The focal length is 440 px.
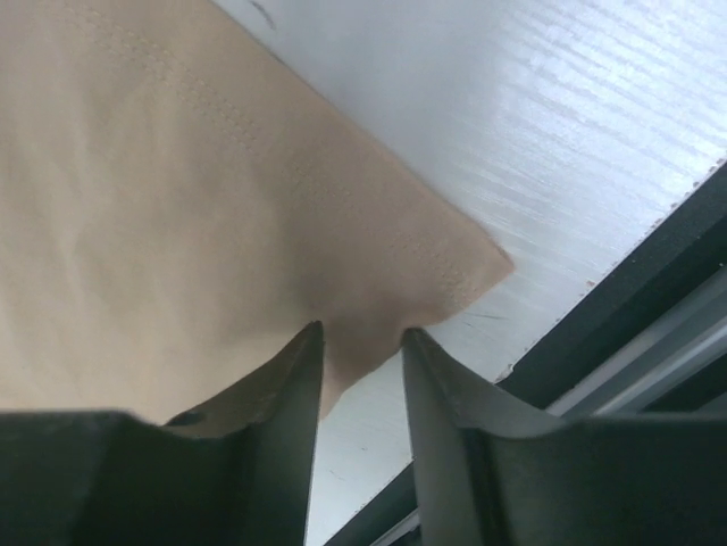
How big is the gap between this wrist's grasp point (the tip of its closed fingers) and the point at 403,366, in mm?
23

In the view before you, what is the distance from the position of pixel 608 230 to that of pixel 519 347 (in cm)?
5.0

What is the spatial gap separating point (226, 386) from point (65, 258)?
0.342 feet

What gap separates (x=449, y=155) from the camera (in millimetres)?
112

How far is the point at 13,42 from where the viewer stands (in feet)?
0.359

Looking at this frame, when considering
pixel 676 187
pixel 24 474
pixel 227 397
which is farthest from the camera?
pixel 676 187

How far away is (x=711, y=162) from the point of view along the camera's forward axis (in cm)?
10.5

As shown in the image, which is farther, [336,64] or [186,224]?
[186,224]

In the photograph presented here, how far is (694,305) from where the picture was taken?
142 millimetres

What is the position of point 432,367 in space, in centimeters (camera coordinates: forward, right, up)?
(11.0, 1.6, -2.2)

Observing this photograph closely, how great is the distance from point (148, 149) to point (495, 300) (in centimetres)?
11.2

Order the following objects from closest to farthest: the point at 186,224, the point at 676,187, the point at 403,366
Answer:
the point at 676,187 → the point at 186,224 → the point at 403,366

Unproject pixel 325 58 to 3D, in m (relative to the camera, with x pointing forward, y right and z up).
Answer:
(0.102, -0.010, 0.051)

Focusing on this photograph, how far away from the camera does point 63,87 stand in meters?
0.114

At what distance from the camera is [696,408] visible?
142 millimetres

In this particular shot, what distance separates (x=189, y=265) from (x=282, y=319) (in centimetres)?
3.5

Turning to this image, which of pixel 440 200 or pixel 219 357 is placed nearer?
pixel 440 200

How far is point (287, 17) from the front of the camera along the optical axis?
0.097 meters

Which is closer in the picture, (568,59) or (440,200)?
(568,59)

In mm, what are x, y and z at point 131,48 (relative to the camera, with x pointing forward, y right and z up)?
(105, -58, 56)

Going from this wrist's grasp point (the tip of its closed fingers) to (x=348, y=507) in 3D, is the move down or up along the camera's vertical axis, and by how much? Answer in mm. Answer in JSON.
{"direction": "down", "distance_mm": 110}

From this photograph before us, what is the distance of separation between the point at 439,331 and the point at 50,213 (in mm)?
134

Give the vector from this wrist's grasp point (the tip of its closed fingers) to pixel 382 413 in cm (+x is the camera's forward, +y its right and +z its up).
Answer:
(3.4, 0.7, -3.9)

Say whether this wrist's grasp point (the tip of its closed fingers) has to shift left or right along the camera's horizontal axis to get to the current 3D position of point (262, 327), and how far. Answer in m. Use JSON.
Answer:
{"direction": "left", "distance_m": 0.036}

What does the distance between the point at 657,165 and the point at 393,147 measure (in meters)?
0.065

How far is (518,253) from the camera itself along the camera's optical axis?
12.7 centimetres

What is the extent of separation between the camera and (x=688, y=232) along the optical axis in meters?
0.132
